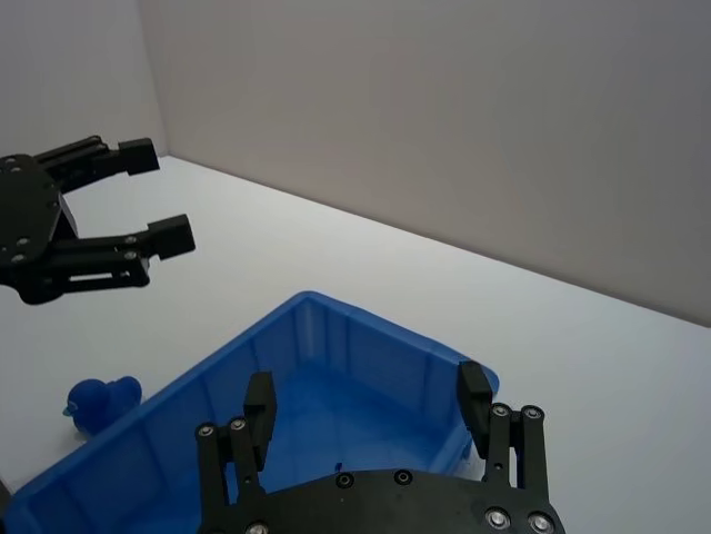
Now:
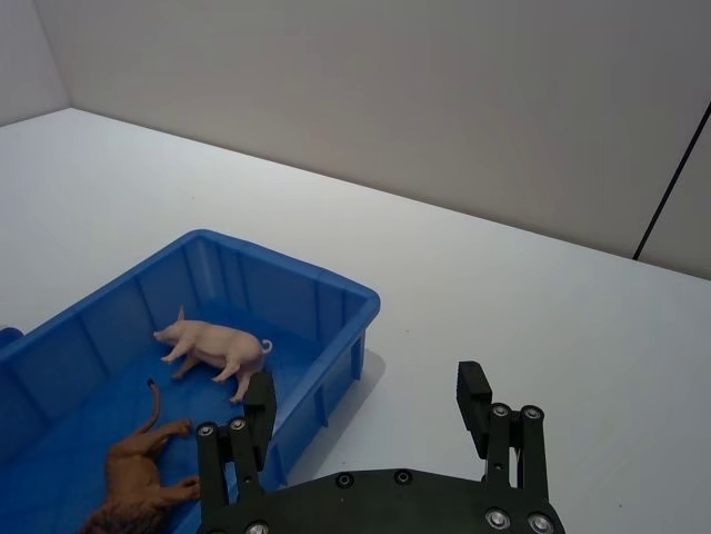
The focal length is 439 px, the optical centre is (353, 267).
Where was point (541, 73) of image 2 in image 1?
[658, 146]
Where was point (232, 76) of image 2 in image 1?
[329, 136]
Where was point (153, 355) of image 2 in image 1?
hidden
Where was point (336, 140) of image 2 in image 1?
[427, 200]
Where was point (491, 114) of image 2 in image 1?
[598, 183]
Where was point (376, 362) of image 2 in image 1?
hidden
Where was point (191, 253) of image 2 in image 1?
[299, 315]
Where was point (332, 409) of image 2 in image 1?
hidden
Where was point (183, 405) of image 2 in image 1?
[290, 474]
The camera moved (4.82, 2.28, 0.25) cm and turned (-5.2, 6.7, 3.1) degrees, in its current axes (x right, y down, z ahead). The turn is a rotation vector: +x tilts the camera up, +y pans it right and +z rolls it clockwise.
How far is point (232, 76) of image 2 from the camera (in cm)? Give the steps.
Same point in image 1: (329, 136)
Lens distortion: small
Without the rotation = (329, 136) rotated by (5.2, -6.7, -3.1) degrees = (267, 92)
Parallax in x = 267 - 232 = 35 px
Pixels from centre = 267 - 353 = -86 px
Depth = (focal length · move right - pixels from centre · move ahead) / parallax = (439 · 4.82 - (-86) · 0.25) / 35 = (2115.98 - (-21.5)) / 35 = 2137.48 / 35 = 61.1 cm
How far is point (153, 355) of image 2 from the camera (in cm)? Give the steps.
Same point in image 1: hidden, so can't triangulate
Depth ≈ 34.6 cm
